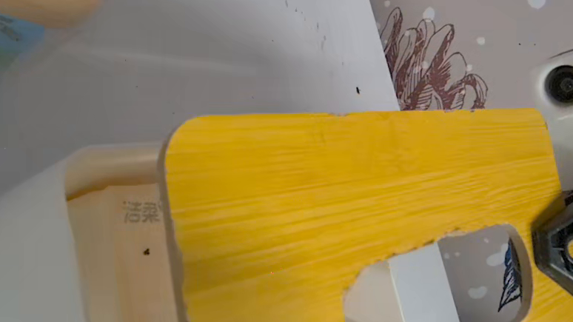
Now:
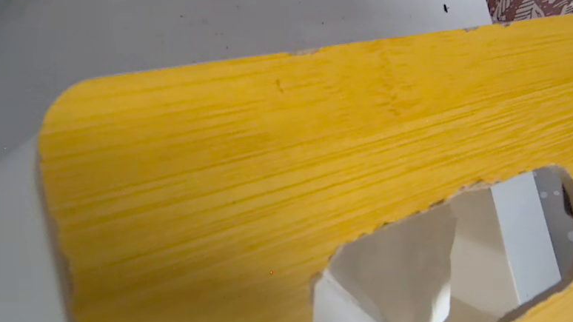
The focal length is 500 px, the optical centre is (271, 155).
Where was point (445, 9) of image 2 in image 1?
[357, 91]
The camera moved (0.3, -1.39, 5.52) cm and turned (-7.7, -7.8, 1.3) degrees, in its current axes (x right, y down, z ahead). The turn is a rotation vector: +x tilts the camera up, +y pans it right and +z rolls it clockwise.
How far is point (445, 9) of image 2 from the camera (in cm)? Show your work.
In image 1: (357, 91)
Lens distortion: small, but non-square pixels can throw off triangulation
Estimated depth ≈ 50.0 cm
